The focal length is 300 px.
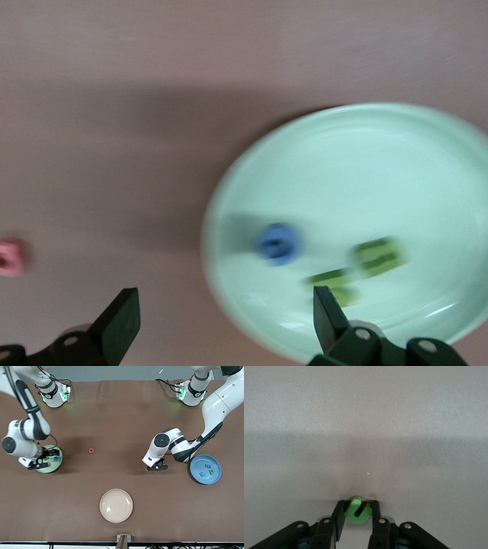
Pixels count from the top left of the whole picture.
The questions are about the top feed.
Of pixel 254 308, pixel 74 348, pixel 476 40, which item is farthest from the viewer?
pixel 254 308

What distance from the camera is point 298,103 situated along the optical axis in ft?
0.629

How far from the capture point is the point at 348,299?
0.744ft

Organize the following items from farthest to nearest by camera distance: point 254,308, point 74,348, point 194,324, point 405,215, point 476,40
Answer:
point 194,324 → point 254,308 → point 405,215 → point 476,40 → point 74,348

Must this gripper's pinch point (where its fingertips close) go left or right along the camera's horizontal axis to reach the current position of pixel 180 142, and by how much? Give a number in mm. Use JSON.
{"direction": "left", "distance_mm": 35}

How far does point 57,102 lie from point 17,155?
5.8 centimetres

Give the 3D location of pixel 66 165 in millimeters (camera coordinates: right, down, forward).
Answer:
(-138, -15, 225)

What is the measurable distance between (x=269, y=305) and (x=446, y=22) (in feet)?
0.733

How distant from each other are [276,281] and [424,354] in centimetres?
14.6

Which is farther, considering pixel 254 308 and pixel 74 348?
pixel 254 308

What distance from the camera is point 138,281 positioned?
0.831ft

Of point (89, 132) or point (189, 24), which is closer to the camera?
point (189, 24)

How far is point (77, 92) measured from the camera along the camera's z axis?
206 mm

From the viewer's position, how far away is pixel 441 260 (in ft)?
0.692

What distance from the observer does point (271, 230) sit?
213mm

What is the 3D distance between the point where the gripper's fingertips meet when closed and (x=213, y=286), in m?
0.087

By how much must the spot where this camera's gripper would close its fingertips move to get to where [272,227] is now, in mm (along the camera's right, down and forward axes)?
(30, -28, 51)

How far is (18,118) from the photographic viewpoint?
0.714 feet

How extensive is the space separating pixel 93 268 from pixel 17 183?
93 millimetres

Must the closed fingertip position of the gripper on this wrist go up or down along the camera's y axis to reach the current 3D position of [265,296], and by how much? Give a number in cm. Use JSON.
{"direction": "down", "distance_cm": 2.9}

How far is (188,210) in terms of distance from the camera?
226 mm

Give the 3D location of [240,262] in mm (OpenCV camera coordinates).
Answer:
(-4, 59, 222)

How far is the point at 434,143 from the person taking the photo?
0.588ft

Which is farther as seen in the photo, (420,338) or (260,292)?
(260,292)

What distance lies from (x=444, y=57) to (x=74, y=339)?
0.233m

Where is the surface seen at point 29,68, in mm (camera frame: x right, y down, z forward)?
(-151, -81, 204)

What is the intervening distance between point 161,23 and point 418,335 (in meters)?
0.284
